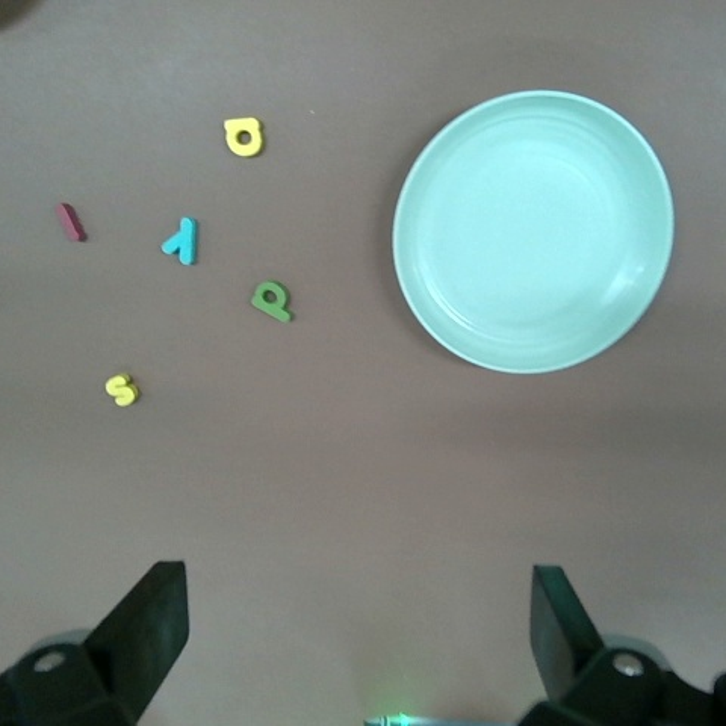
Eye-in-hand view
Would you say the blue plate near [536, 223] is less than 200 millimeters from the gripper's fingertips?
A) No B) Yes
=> A
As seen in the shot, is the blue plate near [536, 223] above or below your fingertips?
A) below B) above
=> B
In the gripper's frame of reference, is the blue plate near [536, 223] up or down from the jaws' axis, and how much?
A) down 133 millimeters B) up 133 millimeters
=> B
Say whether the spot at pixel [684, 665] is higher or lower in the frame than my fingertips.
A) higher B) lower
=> B
